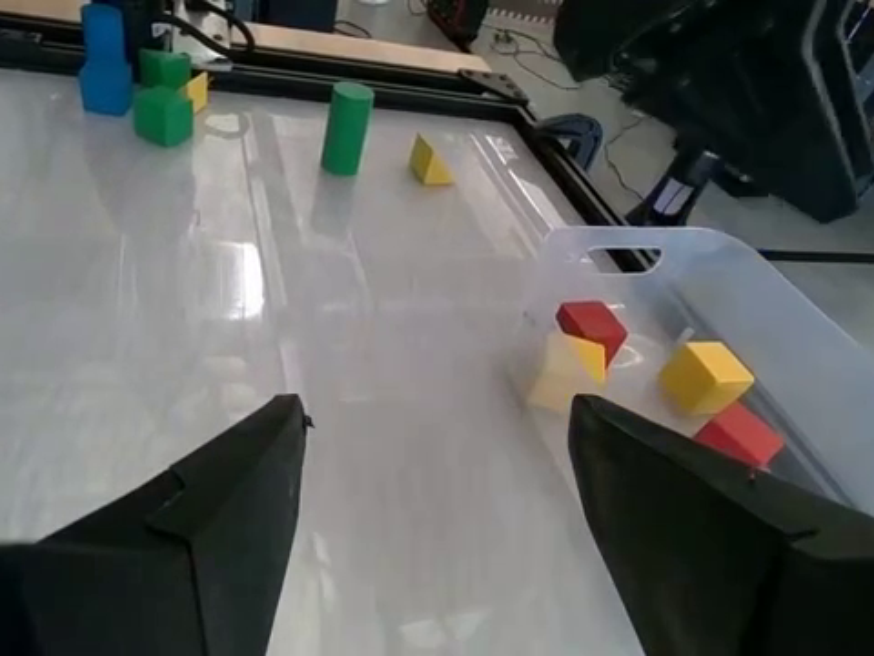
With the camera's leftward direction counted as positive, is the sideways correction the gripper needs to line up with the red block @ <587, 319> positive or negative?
negative

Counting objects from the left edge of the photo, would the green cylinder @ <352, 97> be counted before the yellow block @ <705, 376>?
yes

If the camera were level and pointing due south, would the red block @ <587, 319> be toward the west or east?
west

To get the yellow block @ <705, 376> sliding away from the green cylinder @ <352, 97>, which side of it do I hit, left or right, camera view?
left

